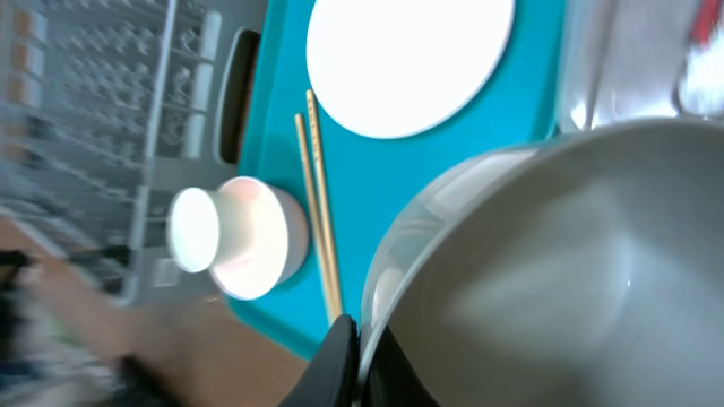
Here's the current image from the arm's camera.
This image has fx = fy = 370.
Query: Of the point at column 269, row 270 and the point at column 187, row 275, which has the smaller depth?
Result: the point at column 269, row 270
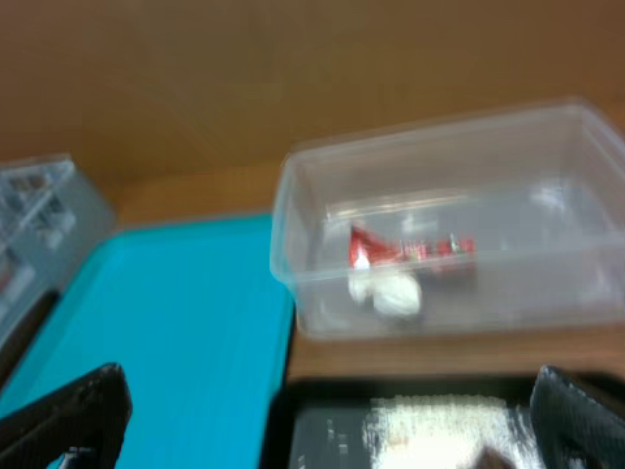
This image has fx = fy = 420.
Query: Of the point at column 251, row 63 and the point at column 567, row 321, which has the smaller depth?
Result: the point at column 567, row 321
